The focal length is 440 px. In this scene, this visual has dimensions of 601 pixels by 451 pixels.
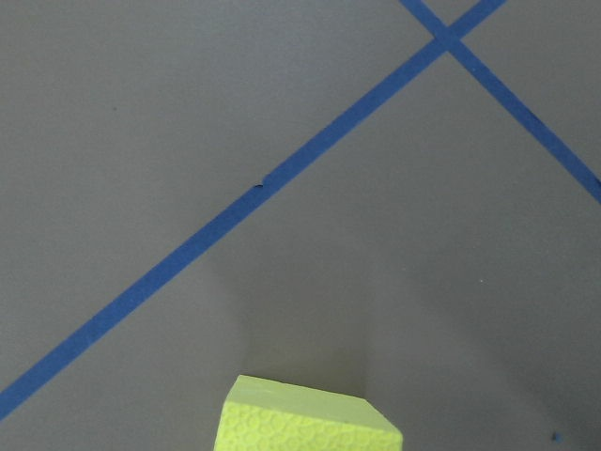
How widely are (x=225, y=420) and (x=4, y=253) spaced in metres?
0.144

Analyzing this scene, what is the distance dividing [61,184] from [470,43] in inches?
9.07

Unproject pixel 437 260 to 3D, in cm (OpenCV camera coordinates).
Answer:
(6.9, 1.7, 22.0)

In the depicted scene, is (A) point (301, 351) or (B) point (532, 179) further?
(B) point (532, 179)

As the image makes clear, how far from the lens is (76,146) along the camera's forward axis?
0.220 meters

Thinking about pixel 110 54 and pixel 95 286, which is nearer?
pixel 95 286

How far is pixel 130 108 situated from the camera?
225mm

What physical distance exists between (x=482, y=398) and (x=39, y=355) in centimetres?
21.0

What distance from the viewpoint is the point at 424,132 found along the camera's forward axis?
233mm

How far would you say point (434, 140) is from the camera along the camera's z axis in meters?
0.232

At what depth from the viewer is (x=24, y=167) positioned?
216 mm

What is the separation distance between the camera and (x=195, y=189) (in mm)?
220

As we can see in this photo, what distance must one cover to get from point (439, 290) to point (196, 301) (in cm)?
11.9

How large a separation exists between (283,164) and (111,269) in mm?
99

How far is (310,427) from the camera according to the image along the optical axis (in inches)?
5.65

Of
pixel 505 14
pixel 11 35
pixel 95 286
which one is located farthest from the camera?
pixel 505 14

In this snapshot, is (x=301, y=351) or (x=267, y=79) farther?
(x=267, y=79)

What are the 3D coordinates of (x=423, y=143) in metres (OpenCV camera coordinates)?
(0.066, -0.045, 0.232)

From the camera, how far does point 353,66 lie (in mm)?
237

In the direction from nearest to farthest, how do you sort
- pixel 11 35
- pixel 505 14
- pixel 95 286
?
pixel 95 286 → pixel 11 35 → pixel 505 14

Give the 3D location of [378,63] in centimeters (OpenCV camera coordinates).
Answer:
(4.3, -9.0, 23.8)

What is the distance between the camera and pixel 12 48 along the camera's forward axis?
227mm

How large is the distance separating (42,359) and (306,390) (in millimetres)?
123
